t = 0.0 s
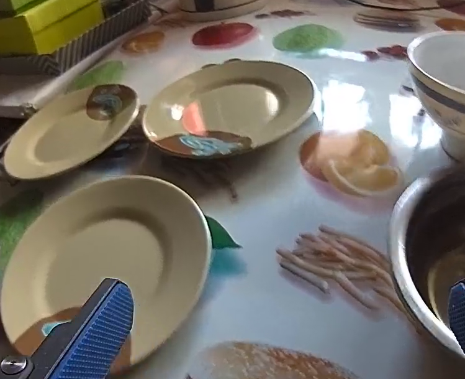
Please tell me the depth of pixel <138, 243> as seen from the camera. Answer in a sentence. Pixel <138, 243> sits 24.0 centimeters from the camera.
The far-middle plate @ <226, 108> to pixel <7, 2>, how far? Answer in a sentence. A straight line from the far-middle plate @ <226, 108> to pixel <7, 2> would be 44.3 centimeters long.
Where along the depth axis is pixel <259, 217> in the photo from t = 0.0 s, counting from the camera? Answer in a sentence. Judging by eye, pixel <259, 217> in the photo from t = 0.0 s is 24.1 centimeters from the camera.
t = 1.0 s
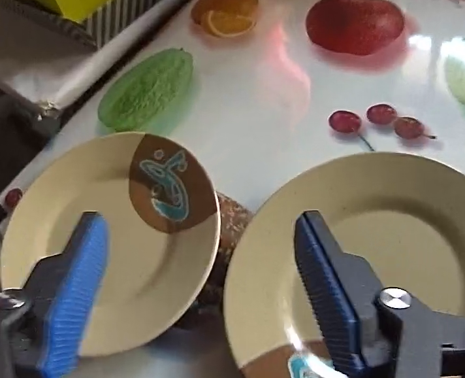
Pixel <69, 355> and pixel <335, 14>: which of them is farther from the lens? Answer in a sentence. Of pixel <69, 355> and pixel <335, 14>, the camera is farther from pixel <335, 14>.
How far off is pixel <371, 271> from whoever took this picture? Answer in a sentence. The camera depth at pixel <371, 271> is 9.4 centimeters.
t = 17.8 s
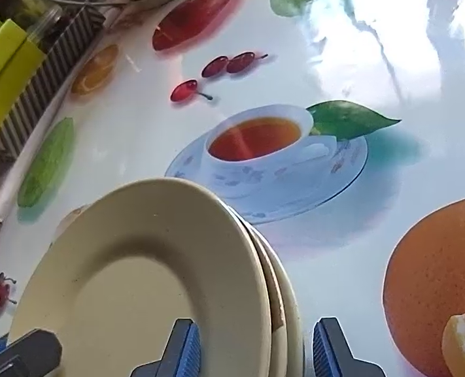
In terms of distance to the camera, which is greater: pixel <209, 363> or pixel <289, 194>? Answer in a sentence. From the camera's viewpoint, the farther of pixel <209, 363> and pixel <289, 194> is pixel <289, 194>.
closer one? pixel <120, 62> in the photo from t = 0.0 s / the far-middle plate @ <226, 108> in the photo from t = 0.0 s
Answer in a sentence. Between pixel <120, 62> in the photo from t = 0.0 s and the far-middle plate @ <226, 108> in the photo from t = 0.0 s, the one closer to the camera is the far-middle plate @ <226, 108> in the photo from t = 0.0 s.
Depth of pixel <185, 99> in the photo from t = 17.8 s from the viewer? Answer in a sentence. From the lens, pixel <185, 99> in the photo from t = 17.8 s is about 24.8 centimeters away.
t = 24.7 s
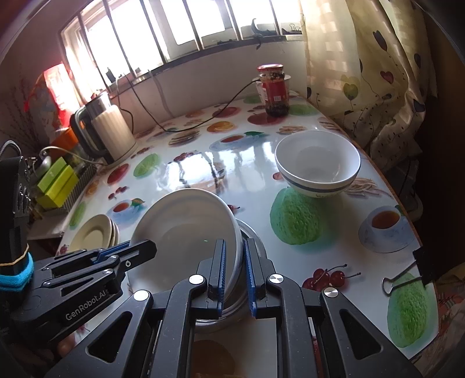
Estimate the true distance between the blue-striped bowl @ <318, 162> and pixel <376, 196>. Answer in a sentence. The 3D distance between the blue-striped bowl @ <318, 162> and pixel <376, 196> comes to 10.4 centimeters.
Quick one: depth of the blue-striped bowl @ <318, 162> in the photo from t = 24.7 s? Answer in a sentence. The blue-striped bowl @ <318, 162> in the photo from t = 24.7 s is at a depth of 22.9 centimeters.
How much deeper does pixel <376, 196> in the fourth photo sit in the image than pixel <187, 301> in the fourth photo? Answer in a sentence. The distance from the camera to pixel <376, 196> in the fourth photo exceeds that to pixel <187, 301> in the fourth photo by 13.0 centimeters.
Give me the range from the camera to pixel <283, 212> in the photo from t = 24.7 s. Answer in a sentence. The camera depth at pixel <283, 212> in the photo from t = 24.7 s is 22.7 centimeters.
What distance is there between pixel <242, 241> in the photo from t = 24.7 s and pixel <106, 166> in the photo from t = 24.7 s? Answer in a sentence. As the crow flies, pixel <242, 241> in the photo from t = 24.7 s to pixel <106, 166> in the photo from t = 24.7 s is 58.8 centimeters.
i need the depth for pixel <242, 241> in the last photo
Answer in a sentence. The camera is separated from pixel <242, 241> in the last photo by 11.9 centimeters.
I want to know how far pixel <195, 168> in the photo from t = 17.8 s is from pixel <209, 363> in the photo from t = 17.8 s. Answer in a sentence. Pixel <195, 168> in the photo from t = 17.8 s and pixel <209, 363> in the photo from t = 17.8 s sit about 11.4 centimeters from each other.
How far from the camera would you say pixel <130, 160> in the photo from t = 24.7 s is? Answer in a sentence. The distance from the camera to pixel <130, 160> in the photo from t = 24.7 s is 47.8 centimeters.
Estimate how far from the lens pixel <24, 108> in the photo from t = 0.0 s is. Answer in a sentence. The depth of pixel <24, 108> in the photo from t = 0.0 s is 45.6 centimeters.
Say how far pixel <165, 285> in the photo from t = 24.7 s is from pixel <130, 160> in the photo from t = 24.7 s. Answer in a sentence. The vector from pixel <165, 285> in the photo from t = 24.7 s to pixel <130, 160> in the photo from t = 24.7 s has a length of 46.3 centimeters.
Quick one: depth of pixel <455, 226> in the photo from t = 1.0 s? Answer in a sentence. Pixel <455, 226> in the photo from t = 1.0 s is at a depth of 18.4 centimeters.
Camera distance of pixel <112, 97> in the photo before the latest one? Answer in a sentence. The distance from the camera to pixel <112, 97> in the photo before the latest one is 31.4 centimeters.
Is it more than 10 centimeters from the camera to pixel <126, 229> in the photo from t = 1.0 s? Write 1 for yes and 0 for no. 1
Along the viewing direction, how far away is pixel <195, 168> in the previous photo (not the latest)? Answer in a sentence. Seen from the camera, pixel <195, 168> in the previous photo (not the latest) lies at a depth of 20.7 centimeters.
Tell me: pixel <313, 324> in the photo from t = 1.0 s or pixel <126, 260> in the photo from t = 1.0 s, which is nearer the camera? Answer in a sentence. Out of pixel <313, 324> in the photo from t = 1.0 s and pixel <126, 260> in the photo from t = 1.0 s, closest to the camera is pixel <313, 324> in the photo from t = 1.0 s.
